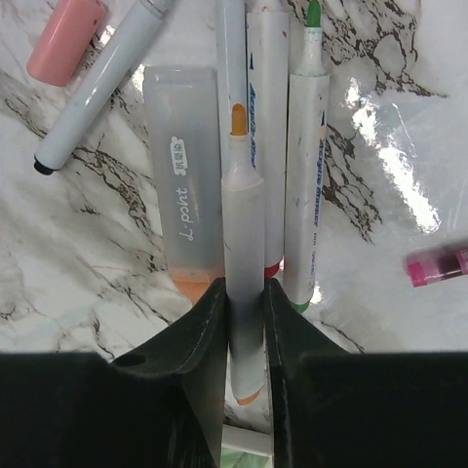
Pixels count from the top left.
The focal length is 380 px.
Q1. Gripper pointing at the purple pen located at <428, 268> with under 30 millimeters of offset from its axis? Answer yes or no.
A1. No.

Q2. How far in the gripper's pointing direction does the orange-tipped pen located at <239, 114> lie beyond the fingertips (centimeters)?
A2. 0.9 centimeters.

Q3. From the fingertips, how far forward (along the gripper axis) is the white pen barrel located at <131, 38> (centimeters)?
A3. 4.4 centimeters.

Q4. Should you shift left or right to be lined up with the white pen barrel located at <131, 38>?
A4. Left.

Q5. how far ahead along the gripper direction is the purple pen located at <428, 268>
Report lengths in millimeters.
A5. 6 millimeters.

